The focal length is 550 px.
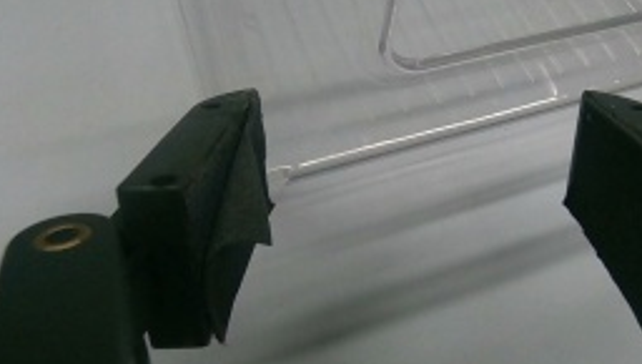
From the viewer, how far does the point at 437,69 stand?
0.525 ft

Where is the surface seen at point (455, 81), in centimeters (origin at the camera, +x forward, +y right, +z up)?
(15.9, 4.0, 3.0)

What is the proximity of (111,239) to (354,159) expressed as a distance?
0.08m

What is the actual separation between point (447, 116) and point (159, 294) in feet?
0.33

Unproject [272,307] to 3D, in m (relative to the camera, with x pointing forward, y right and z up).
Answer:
(0.129, -0.011, -0.029)

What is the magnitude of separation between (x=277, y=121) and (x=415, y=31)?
0.05 m

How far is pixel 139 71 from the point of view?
15.7 centimetres

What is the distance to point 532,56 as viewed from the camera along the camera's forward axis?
16.4 cm

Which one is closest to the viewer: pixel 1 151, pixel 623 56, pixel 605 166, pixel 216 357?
pixel 605 166

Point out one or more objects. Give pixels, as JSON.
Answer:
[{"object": "clear tray", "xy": [277, 16]}]

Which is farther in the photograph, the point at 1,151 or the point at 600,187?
the point at 1,151

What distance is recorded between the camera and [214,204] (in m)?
0.08

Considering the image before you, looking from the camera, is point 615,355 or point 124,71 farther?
point 124,71

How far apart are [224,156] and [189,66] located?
3.22 inches

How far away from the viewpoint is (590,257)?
136 mm

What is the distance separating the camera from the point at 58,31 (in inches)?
6.41

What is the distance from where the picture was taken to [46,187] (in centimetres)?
14.1

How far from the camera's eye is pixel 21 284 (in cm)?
6.9
